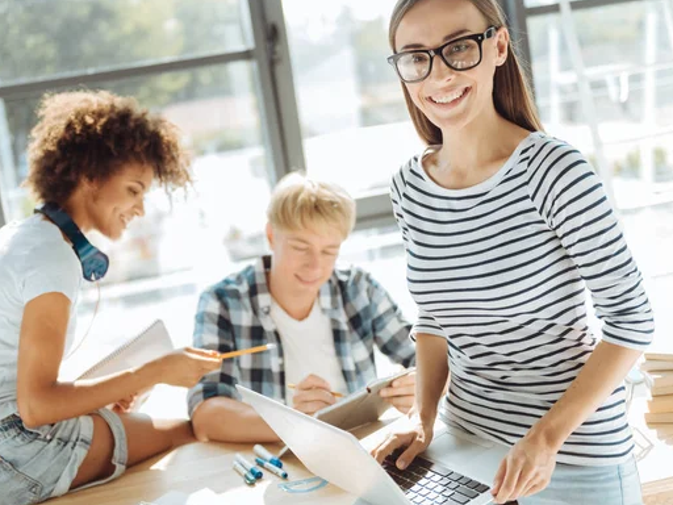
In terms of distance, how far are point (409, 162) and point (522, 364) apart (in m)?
0.41

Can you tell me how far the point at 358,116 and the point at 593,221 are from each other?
2.10 meters

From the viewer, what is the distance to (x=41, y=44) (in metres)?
2.86

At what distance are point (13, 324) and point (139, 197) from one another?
440 mm

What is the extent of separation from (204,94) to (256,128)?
0.23 meters

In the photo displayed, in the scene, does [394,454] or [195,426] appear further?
[195,426]

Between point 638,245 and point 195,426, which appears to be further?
point 638,245

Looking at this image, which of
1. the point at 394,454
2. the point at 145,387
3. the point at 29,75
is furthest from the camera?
the point at 29,75

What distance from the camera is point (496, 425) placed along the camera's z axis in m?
1.39

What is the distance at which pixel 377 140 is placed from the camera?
3.25 metres

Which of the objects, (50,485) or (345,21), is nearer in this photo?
(50,485)

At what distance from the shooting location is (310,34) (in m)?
3.09

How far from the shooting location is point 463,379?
1457mm

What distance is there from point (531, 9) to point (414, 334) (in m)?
2.02

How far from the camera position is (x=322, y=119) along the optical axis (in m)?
3.16

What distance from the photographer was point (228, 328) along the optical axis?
211cm

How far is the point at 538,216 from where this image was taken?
125cm

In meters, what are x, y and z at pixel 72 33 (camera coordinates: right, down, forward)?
(-0.93, -0.77, 2.88)

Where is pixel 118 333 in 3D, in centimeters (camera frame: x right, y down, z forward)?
(-81, 30, 303)

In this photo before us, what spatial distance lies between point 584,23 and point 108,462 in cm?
247

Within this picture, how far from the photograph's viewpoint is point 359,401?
175 centimetres

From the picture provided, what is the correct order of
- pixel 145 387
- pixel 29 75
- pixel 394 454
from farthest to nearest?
pixel 29 75, pixel 145 387, pixel 394 454

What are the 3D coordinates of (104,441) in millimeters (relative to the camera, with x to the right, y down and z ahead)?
(-503, 409, 1773)
